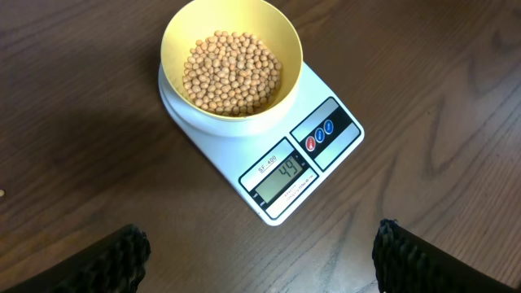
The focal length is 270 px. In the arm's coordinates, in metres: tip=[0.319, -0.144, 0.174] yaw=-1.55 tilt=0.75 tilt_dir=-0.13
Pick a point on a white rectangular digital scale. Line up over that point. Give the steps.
White rectangular digital scale: pixel (236, 150)
Where the gripper would land: (236, 230)
Offset right in the picture ≈ -0.004 m
Offset up in the picture ≈ 0.076 m
Picture right, in the arm's axes = (cos(yaw), sin(yaw)) = (cos(-1.55), sin(-1.55)) = (0.021, -1.000)
Picture up, in the arm's axes = (-sin(yaw), cos(yaw)) = (1.000, 0.021)
Move = offset right × picture right + offset up × picture up = -0.004 × (0.021, -1.000) + 0.076 × (1.000, 0.021) = (0.076, 0.006) m
Target = tip + move = (0.319, -0.144) + (0.076, 0.006) = (0.395, -0.138) m
Distance to move = √(0.076² + 0.006²) = 0.076 m
Lined up already (within 0.02 m)? 0.076 ≥ 0.02, so no
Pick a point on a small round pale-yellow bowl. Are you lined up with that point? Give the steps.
Small round pale-yellow bowl: pixel (177, 39)
Where the gripper would land: (236, 230)
Offset right in the picture ≈ -0.062 m
Offset up in the picture ≈ 0.162 m
Picture right, in the arm's axes = (cos(yaw), sin(yaw)) = (cos(-1.55), sin(-1.55)) = (0.021, -1.000)
Picture up, in the arm's axes = (-sin(yaw), cos(yaw)) = (1.000, 0.021)
Move = offset right × picture right + offset up × picture up = -0.062 × (0.021, -1.000) + 0.162 × (1.000, 0.021) = (0.161, 0.065) m
Target = tip + move = (0.319, -0.144) + (0.161, 0.065) = (0.480, -0.079) m
Distance to move = √(0.161² + 0.065²) = 0.174 m
Lined up (within 0.02 m)? 0.174 ≥ 0.02, so no
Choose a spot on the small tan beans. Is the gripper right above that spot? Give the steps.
Small tan beans: pixel (232, 73)
Where the gripper would land: (236, 230)
Offset right in the picture ≈ -0.012 m
Offset up in the picture ≈ 0.144 m
Picture right, in the arm's axes = (cos(yaw), sin(yaw)) = (cos(-1.55), sin(-1.55)) = (0.021, -1.000)
Picture up, in the arm's axes = (-sin(yaw), cos(yaw)) = (1.000, 0.021)
Move = offset right × picture right + offset up × picture up = -0.012 × (0.021, -1.000) + 0.144 × (1.000, 0.021) = (0.144, 0.015) m
Target = tip + move = (0.319, -0.144) + (0.144, 0.015) = (0.463, -0.129) m
Distance to move = √(0.144² + 0.015²) = 0.145 m
Lined up (within 0.02 m)? 0.145 ≥ 0.02, so no
